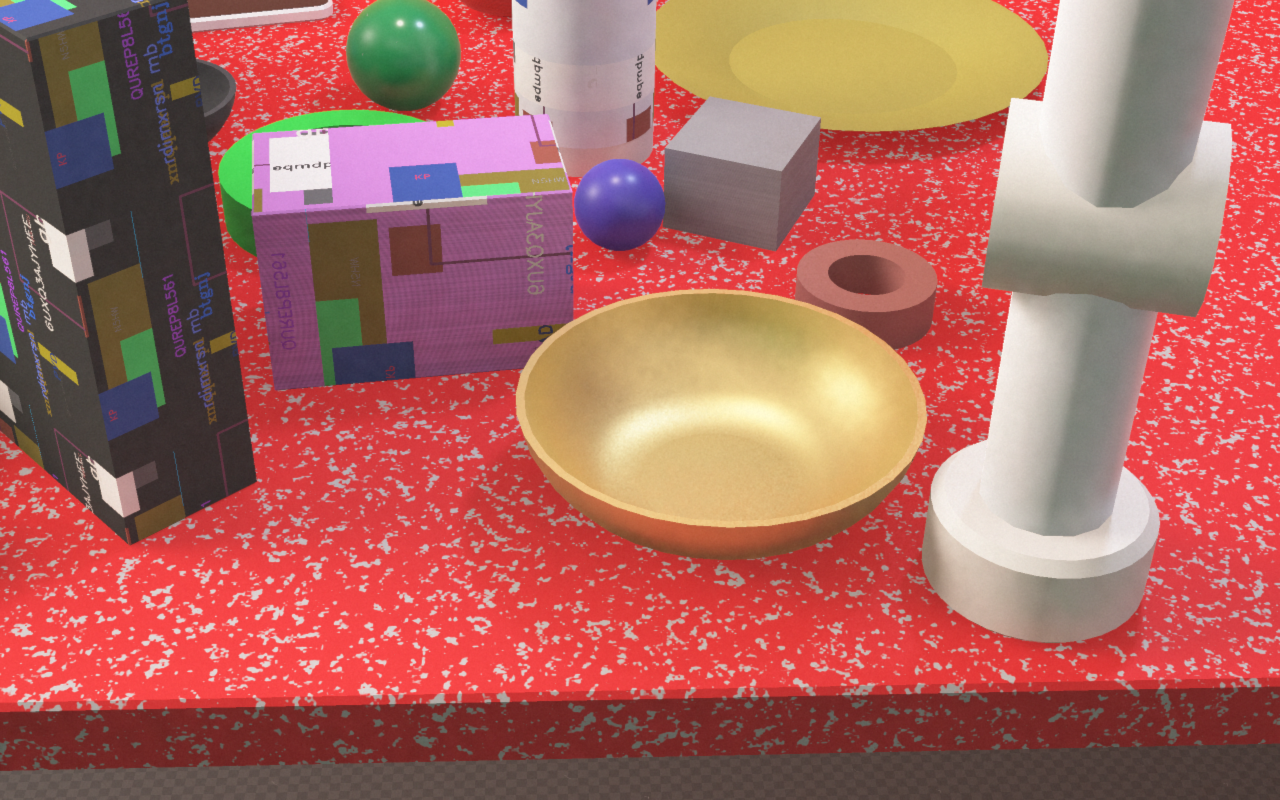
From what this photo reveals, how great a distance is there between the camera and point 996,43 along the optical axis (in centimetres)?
91.1

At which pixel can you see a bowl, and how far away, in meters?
(720,421), 0.640 meters

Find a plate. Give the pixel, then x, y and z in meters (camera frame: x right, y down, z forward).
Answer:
(853, 58), at (0.114, -0.182, 0.911)

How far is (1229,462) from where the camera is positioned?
2.071ft

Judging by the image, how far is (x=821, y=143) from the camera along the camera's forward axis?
0.838 meters

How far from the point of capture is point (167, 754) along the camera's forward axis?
53.5cm

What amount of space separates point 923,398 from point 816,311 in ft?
0.211

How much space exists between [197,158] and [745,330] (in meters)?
0.218

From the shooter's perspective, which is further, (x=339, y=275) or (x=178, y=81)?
(x=339, y=275)

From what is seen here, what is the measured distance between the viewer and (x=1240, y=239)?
767 mm

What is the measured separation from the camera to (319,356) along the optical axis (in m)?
0.653

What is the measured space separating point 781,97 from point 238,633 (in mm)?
444

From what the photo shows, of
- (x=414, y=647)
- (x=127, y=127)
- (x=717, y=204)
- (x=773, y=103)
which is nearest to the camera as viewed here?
(x=127, y=127)

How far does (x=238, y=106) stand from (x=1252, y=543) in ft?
1.748

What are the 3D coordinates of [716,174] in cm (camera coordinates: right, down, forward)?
(3.3, -9.8, 74.2)

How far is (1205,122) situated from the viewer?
47.9cm

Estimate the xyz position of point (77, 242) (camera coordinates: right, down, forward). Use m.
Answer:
(-0.170, -0.048, 0.515)

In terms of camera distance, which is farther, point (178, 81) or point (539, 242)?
point (539, 242)

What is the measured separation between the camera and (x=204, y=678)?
53.2 cm
